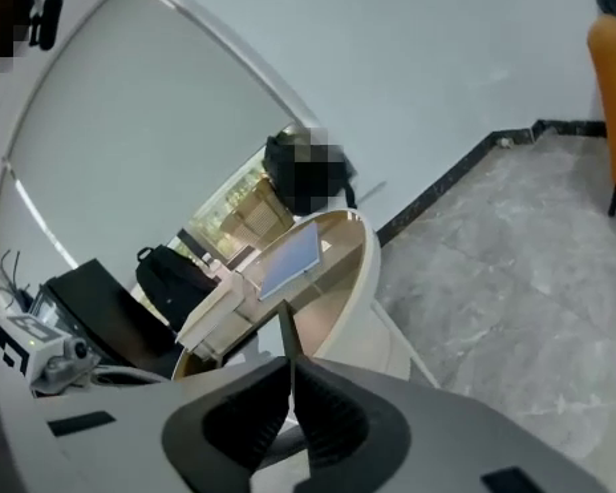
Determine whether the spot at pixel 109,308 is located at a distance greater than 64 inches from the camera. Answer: nope
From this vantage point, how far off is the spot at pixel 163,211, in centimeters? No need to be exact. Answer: about 103 centimeters
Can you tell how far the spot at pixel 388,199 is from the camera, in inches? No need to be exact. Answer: about 40 inches
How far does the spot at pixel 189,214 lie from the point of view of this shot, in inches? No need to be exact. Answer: about 42 inches
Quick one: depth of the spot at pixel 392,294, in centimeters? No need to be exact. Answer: about 81 centimeters
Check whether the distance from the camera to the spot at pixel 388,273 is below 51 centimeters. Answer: nope
